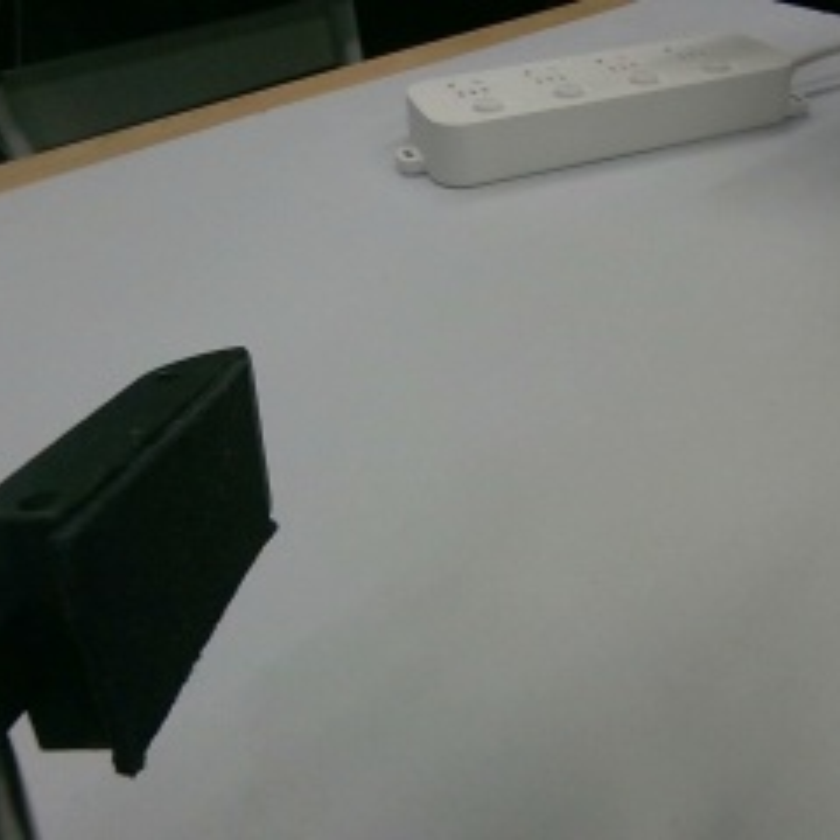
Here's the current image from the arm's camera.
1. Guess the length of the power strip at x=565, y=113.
~20.1cm.
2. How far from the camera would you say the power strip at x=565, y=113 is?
~36.2cm.
